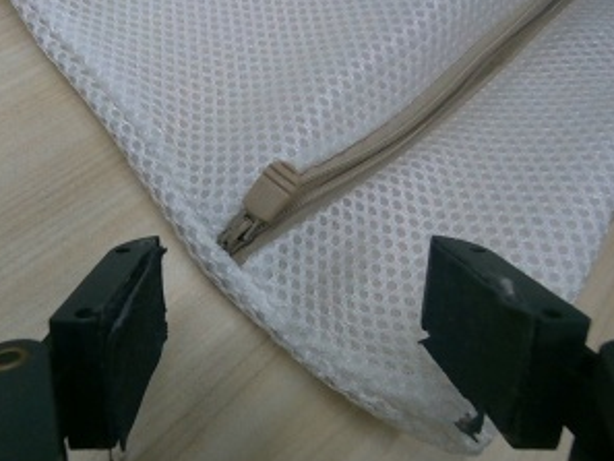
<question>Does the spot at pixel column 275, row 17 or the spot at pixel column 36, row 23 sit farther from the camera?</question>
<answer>spot at pixel column 275, row 17</answer>
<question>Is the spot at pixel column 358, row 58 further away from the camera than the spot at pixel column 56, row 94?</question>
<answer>yes</answer>
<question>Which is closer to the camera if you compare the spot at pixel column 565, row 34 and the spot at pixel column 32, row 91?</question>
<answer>spot at pixel column 32, row 91</answer>
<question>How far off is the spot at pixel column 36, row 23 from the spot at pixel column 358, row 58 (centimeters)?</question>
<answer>11.2</answer>
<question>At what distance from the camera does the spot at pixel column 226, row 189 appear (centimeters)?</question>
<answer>13.2</answer>
